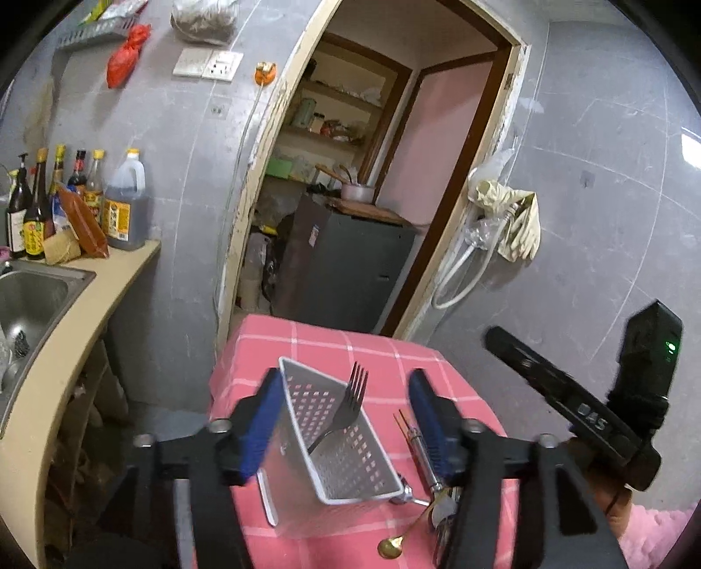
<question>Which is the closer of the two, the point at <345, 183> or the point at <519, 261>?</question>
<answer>The closer one is the point at <519, 261>.</answer>
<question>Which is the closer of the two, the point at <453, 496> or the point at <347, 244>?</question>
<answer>The closer one is the point at <453, 496>.</answer>
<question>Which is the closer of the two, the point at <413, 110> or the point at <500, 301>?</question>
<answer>The closer one is the point at <500, 301>.</answer>
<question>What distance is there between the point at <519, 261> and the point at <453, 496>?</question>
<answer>My estimate is 0.79 metres.</answer>
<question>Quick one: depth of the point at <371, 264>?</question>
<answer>1.33 metres.</answer>
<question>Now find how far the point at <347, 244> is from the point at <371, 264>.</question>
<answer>The distance is about 0.18 metres.</answer>
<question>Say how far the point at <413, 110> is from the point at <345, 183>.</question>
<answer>approx 0.83 metres</answer>
